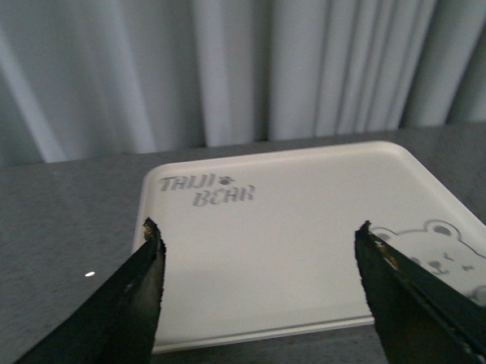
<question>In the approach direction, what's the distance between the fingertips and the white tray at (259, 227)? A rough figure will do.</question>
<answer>23 centimetres.</answer>
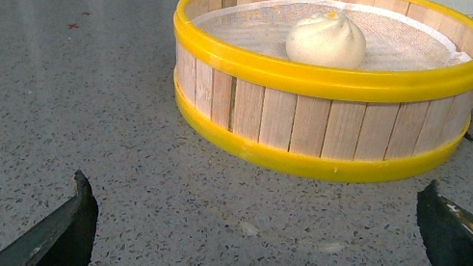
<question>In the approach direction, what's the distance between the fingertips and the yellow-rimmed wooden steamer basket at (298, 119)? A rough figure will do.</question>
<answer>10 centimetres.</answer>
